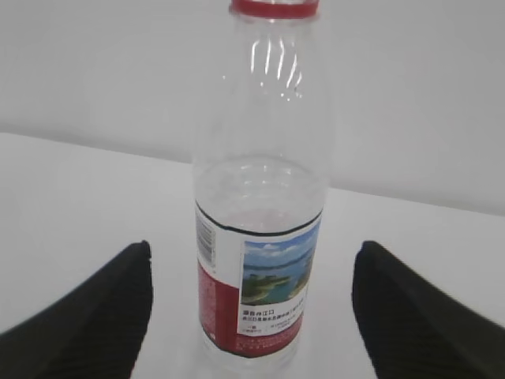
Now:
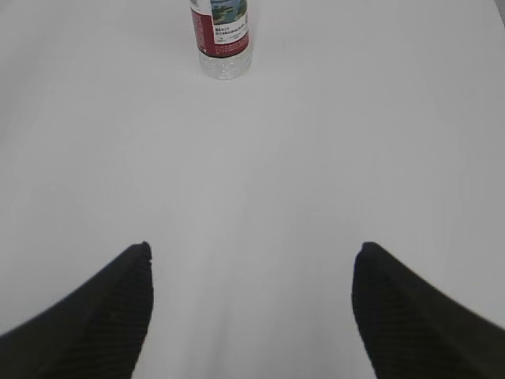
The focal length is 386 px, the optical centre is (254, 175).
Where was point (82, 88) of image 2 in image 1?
out of view
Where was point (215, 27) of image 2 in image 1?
[243, 308]
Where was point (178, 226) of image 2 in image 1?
out of view
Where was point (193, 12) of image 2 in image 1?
[202, 271]
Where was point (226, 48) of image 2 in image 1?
[260, 343]
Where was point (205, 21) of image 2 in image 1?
[224, 294]
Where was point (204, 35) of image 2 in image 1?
[217, 315]
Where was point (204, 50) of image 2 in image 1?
[212, 336]
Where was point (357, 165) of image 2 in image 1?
out of view
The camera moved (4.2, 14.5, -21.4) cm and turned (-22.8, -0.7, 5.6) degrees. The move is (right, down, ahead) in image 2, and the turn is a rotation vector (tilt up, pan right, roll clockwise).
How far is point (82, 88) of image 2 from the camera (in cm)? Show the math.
In image 1: out of view, so can't triangulate
Depth by eye ≈ 47.3 cm
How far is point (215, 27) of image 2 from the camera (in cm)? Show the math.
In image 1: (243, 308)
Lens distortion: small
Corrected for the turn = (243, 308) rotated by (22.8, 0.7, -5.6) degrees = (253, 150)
Parallax in y = 150 - 27 = 123 px
Pixels from centre = 150 - 175 = -25 px
Depth = (focal length × move down - pixels from centre × move ahead) / parallax = (386 × 14.5 - (-25) × (-21.4)) / 123 = (5597 - 535) / 123 = 5062 / 123 = 41.2 cm
